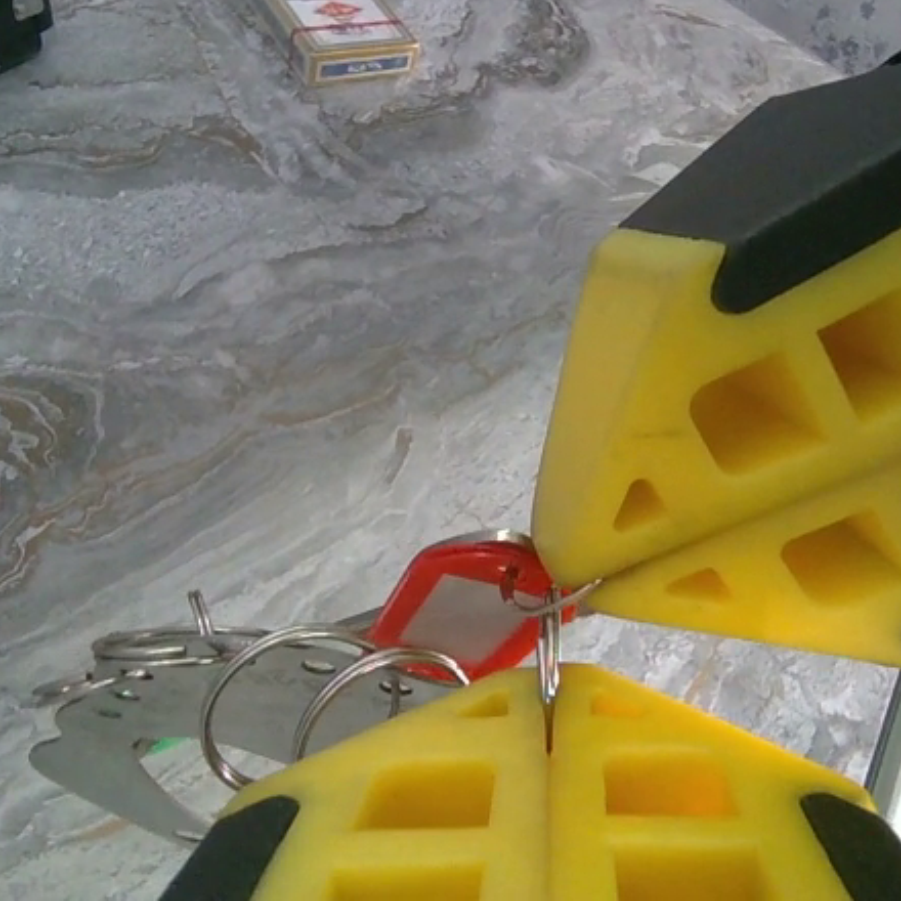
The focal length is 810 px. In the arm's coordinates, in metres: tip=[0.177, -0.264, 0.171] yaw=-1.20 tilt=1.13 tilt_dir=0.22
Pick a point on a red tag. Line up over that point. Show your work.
Red tag: at (451, 609)
Spot straight below the gripper: (369, 887)
Error right in the image ~ -0.011 m (as if seen from straight overhead; perspective puts the point's pixel right of the landing spot)
Error up in the image ~ 0.014 m
Image right, in the arm's axes = (cos(yaw), sin(yaw)) = (cos(-1.20), sin(-1.20)) = (0.362, -0.932)
Image up, in the arm's axes = (-sin(yaw), cos(yaw)) = (0.932, 0.362)
Move = error right * image right + error up * image up = -0.011 * (0.362, -0.932) + 0.014 * (0.932, 0.362) = (0.009, 0.015) m
Goal = tip + move = (0.177, -0.264) + (0.009, 0.015) = (0.186, -0.249) m
Length of the move = sqrt(0.009**2 + 0.015**2) = 0.017 m
Lined up already (within 0.02 m)? 0.017 < 0.02, so yes
